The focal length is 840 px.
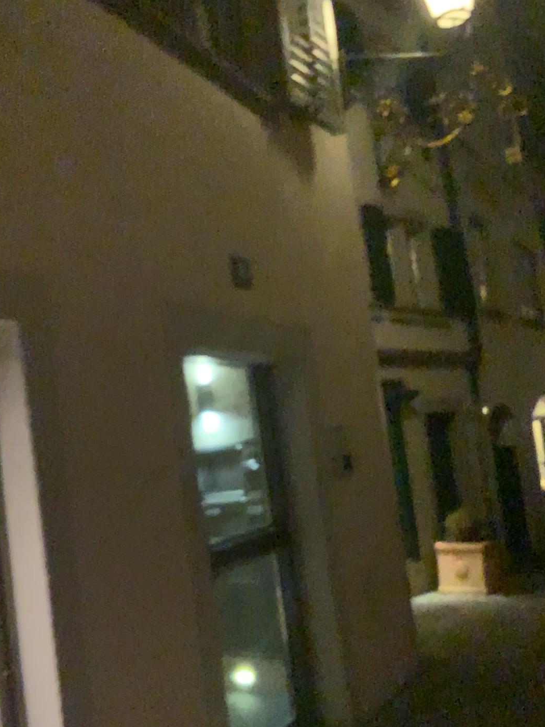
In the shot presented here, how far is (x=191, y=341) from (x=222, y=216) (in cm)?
76

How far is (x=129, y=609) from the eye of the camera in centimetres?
291

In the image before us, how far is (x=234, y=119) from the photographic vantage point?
442 centimetres

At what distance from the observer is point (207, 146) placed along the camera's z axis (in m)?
4.06

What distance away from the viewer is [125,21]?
3.59 meters

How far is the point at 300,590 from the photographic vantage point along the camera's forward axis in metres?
4.72

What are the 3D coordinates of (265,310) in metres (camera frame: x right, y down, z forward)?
(-0.04, -0.28, 4.40)

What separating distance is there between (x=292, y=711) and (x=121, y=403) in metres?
2.44

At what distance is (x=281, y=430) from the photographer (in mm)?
4768

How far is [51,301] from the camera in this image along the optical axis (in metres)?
2.79

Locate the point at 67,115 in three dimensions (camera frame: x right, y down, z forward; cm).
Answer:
(-74, -89, 303)

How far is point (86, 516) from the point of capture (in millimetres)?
2736

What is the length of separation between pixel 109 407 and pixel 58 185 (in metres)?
0.79

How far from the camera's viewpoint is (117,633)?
2.82 meters

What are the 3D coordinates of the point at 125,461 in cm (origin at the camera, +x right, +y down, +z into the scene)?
(-54, 36, 304)

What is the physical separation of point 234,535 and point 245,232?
5.48 feet
